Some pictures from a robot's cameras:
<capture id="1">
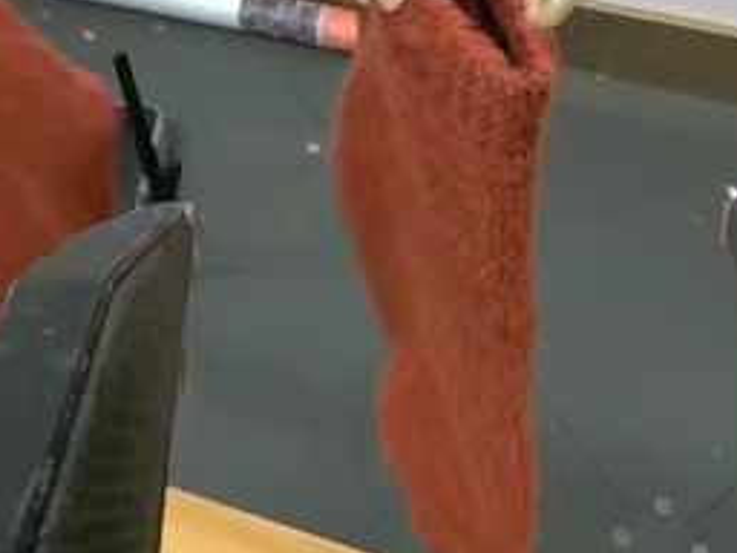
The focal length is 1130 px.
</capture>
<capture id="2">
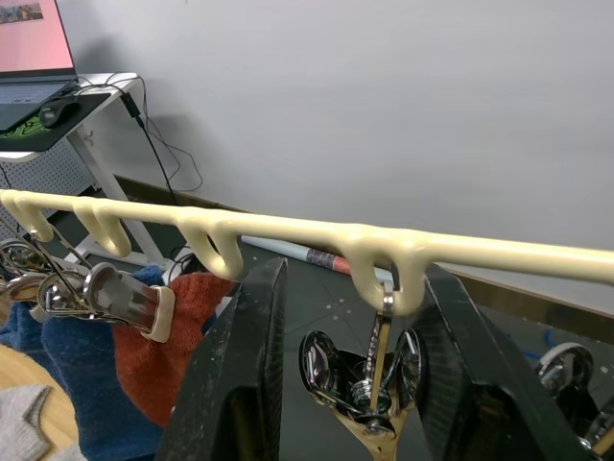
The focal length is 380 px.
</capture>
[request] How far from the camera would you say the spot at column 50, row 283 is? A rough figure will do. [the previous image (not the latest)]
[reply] 83 mm
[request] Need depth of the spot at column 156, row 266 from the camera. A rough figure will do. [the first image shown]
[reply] 90 mm
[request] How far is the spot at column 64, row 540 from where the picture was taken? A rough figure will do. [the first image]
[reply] 66 mm
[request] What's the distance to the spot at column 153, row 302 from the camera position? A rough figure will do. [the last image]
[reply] 125 mm
